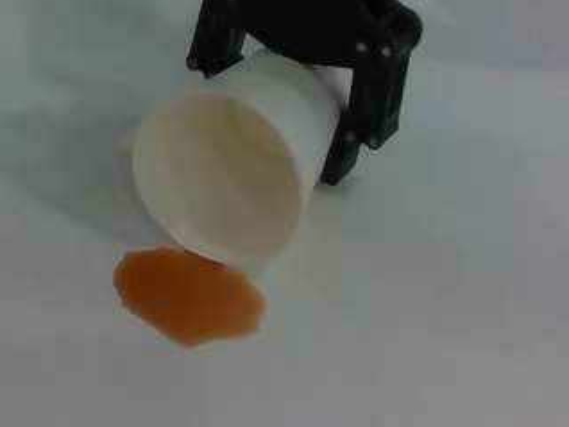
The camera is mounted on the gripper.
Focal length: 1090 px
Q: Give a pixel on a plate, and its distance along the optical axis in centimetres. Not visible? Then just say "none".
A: none
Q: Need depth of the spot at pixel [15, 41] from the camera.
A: 51.5 cm
